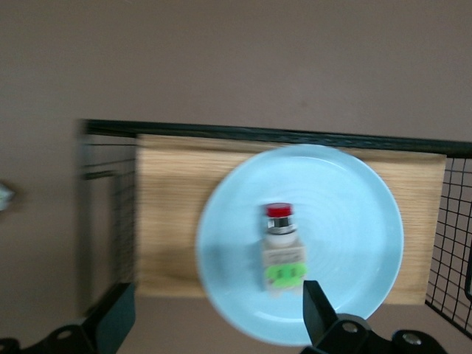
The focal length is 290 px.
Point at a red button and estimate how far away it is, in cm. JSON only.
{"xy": [281, 246], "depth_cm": 26.6}
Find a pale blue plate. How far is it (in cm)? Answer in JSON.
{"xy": [346, 214], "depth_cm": 27.3}
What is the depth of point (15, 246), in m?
0.423
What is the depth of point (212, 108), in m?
0.410
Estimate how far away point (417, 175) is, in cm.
28.1
